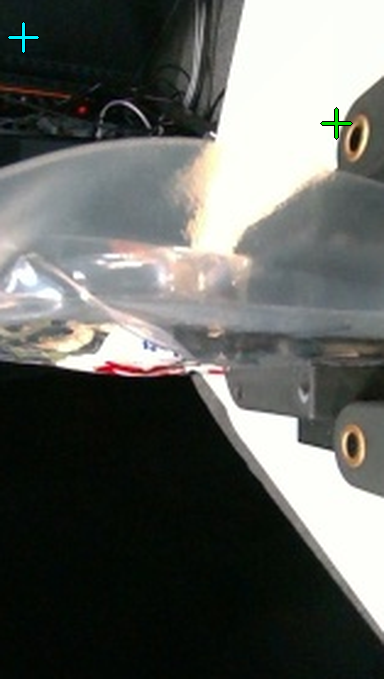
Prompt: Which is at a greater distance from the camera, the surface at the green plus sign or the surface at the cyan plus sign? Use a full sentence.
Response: When the surface at the green plus sign and the surface at the cyan plus sign are compared by camera distance, the farther is the surface at the cyan plus sign.

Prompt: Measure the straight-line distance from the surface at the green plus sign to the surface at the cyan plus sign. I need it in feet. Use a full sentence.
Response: Measured point to point, the surface at the green plus sign and the surface at the cyan plus sign are 4.8 ft apart.

